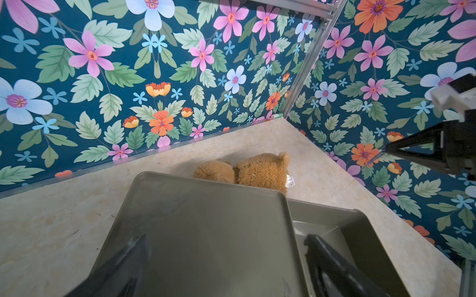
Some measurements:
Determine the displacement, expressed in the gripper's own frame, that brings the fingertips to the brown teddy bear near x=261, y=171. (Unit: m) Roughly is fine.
Right 0.07 m, down 0.12 m, forward 0.25 m.
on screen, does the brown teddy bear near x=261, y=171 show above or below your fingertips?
Above.
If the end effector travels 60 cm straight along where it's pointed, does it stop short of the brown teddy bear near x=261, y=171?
Nope.
